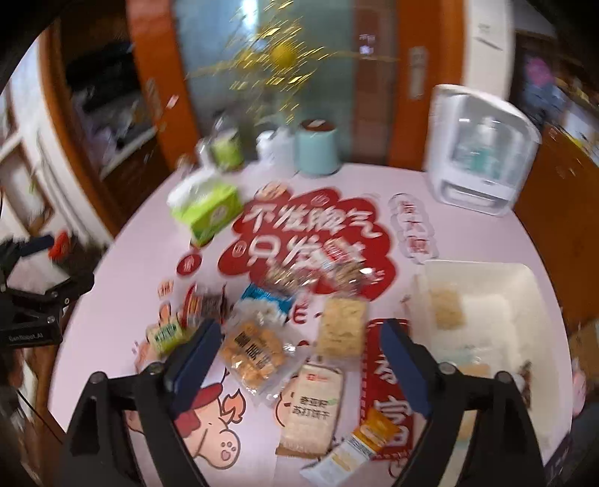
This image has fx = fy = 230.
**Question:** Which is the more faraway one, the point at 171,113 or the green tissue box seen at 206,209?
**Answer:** The point at 171,113.

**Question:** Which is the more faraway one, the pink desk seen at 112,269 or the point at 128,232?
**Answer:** The point at 128,232.

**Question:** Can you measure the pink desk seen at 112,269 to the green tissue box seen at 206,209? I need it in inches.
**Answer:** 11.7 inches.

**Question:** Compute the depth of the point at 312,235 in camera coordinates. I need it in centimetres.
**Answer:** 43.5 centimetres.

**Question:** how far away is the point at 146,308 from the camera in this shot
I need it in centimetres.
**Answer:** 34.8 centimetres.

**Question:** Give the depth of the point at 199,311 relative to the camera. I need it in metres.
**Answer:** 0.330 metres.

